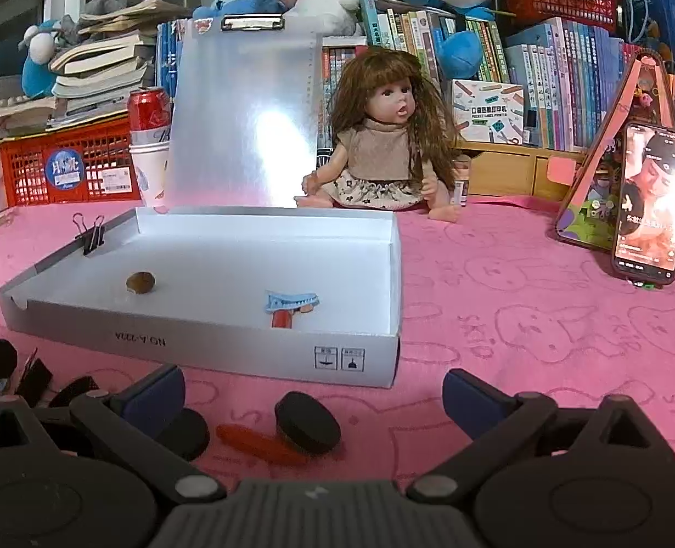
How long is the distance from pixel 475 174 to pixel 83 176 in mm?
682

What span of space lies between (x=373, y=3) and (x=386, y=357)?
1.951 ft

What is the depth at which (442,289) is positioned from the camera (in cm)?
33.8

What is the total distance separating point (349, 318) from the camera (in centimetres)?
28.8

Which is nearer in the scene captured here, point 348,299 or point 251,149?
point 348,299

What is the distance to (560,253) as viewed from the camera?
0.42 metres

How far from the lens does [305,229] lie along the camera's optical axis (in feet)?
1.40

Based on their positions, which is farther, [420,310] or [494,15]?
[494,15]

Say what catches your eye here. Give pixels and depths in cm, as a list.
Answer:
- phone (648, 207): 33.4 cm
- pink bunny-print tablecloth (513, 305): 31.4 cm
- long-haired doll (386, 140): 53.0 cm

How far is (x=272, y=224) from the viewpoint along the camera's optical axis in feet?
1.41

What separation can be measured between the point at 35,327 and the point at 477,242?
43.8 cm

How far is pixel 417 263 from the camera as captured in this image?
39.0 cm

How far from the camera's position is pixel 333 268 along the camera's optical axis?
0.36 meters

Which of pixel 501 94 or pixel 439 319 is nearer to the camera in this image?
pixel 439 319

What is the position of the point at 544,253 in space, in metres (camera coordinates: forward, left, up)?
(0.421, -0.234, 0.023)

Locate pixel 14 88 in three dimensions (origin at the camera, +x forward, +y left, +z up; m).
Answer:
(0.622, 0.706, 0.413)

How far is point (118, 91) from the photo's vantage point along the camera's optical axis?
0.56m

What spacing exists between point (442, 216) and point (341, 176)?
159mm
